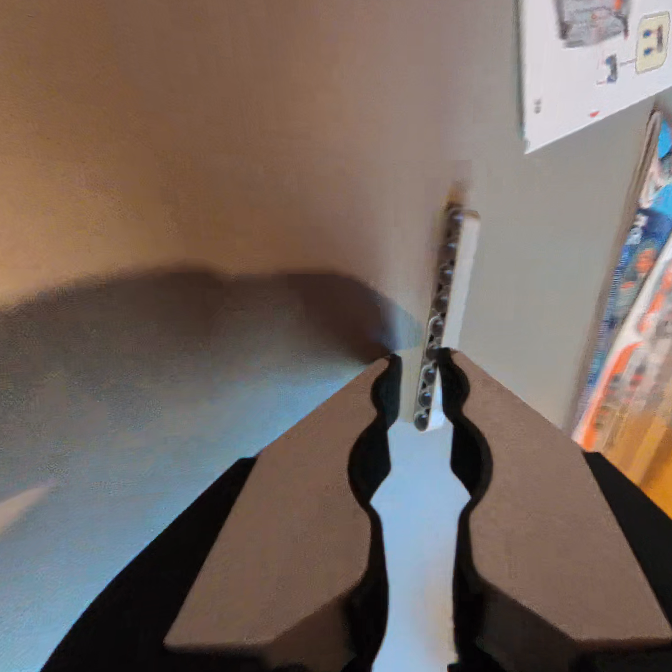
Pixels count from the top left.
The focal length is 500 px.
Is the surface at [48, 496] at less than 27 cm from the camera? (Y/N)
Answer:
Y
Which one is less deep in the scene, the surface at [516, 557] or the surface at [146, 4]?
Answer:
surface at [516, 557]
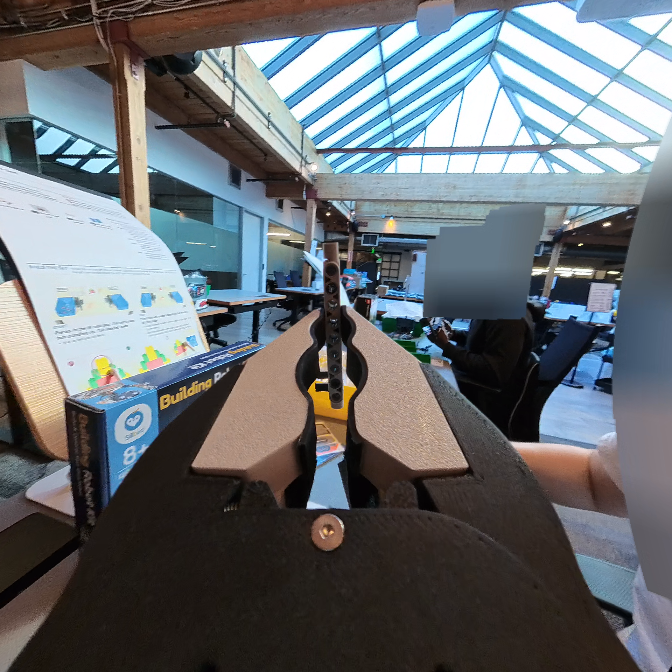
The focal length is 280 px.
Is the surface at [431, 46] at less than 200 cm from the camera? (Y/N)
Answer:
N
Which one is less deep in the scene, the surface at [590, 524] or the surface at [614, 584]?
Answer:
surface at [614, 584]
